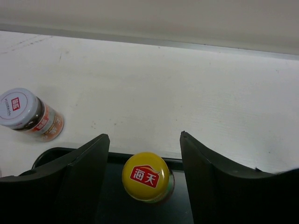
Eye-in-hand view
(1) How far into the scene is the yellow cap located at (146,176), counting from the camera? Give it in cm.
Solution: 12.5
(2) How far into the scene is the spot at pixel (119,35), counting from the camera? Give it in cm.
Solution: 44.4
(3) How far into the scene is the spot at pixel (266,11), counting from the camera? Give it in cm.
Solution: 32.6
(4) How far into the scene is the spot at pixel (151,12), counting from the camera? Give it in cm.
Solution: 38.0
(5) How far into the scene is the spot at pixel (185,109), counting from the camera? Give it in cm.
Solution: 34.9
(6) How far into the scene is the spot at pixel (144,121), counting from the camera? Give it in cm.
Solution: 34.4
